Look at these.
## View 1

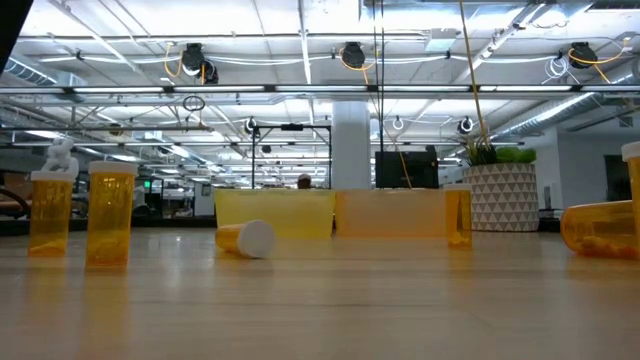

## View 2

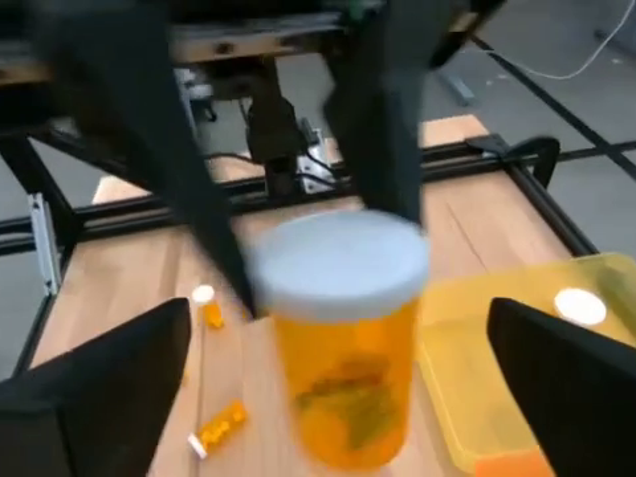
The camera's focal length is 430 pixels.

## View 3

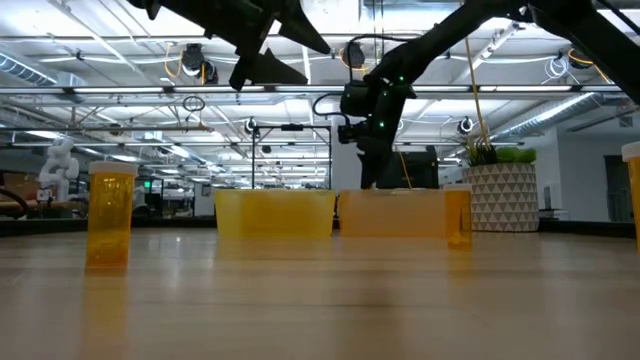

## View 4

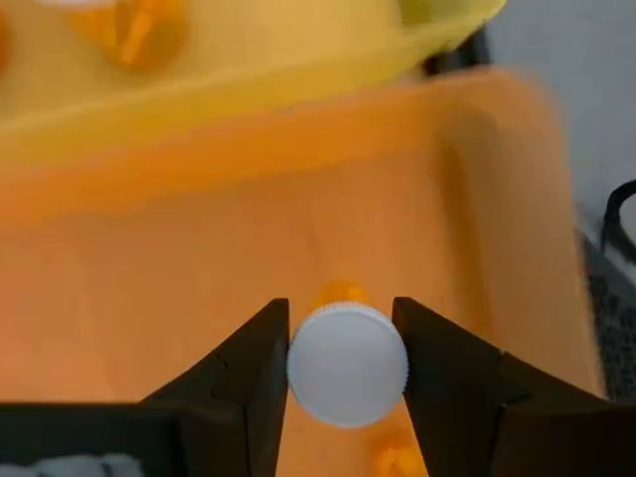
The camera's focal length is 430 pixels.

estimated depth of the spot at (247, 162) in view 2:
79.8 cm
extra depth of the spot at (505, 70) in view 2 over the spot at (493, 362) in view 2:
237.2 cm
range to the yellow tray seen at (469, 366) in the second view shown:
47.6 cm
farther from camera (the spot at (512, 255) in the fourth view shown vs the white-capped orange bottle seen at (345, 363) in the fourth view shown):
the spot at (512, 255) in the fourth view shown
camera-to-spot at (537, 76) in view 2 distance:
274.7 cm
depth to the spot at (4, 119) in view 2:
12.3 cm
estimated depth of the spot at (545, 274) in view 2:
49.1 cm
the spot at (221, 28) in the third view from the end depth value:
12.2 cm
